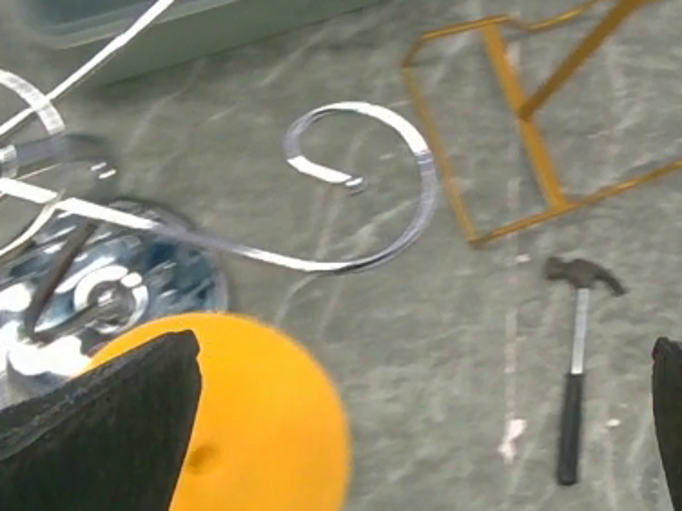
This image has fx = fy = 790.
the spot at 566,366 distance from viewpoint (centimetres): 57.3
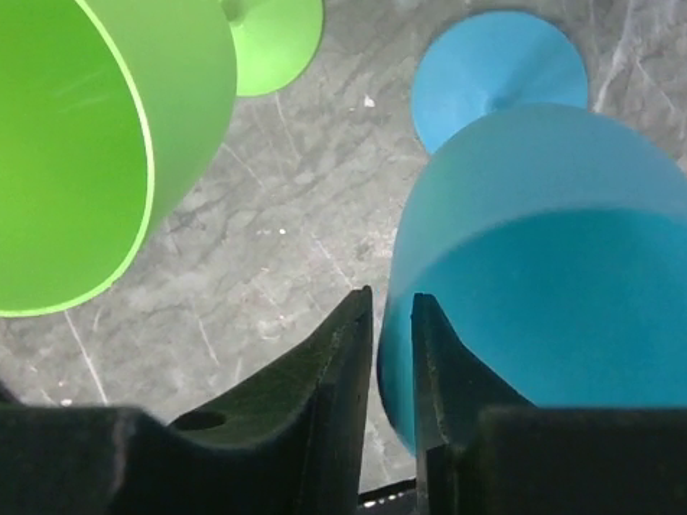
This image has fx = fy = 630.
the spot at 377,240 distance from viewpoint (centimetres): 30.6
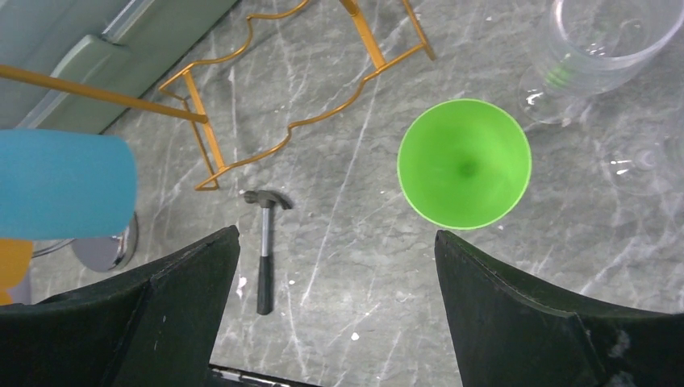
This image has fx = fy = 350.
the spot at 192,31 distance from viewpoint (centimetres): 47.8
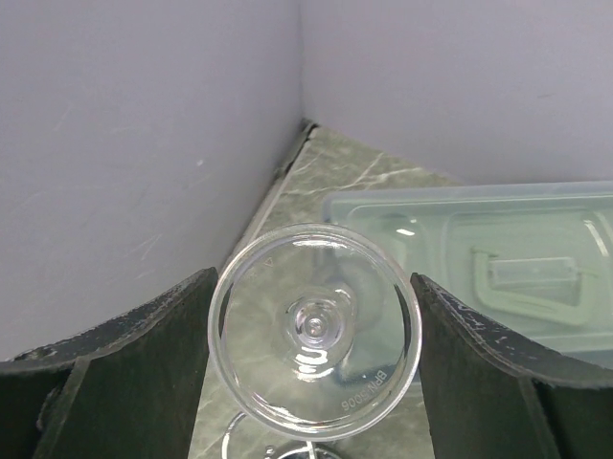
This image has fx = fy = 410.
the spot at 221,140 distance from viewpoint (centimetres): 48.2
